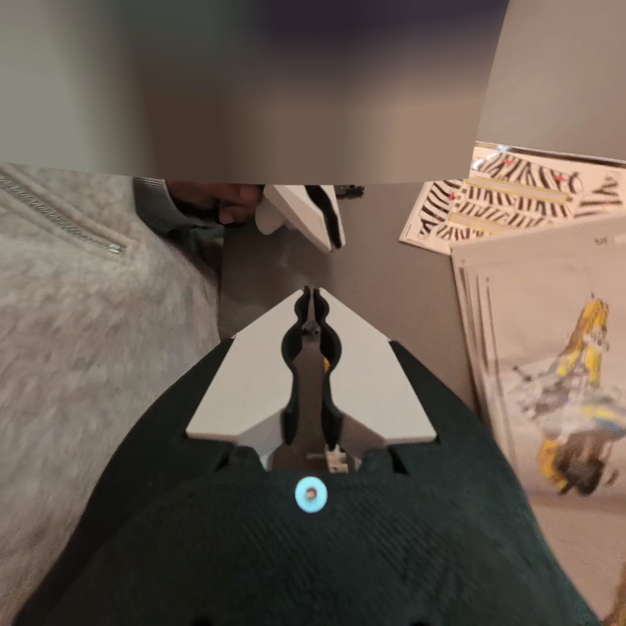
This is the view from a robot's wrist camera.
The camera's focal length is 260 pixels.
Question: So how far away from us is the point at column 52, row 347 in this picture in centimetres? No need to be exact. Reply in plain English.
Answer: Around 15 centimeters.

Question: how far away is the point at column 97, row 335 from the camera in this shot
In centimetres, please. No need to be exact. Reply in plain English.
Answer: About 18 centimeters from the camera.

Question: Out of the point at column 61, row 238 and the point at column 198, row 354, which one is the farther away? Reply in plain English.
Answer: The point at column 198, row 354, I'd say.

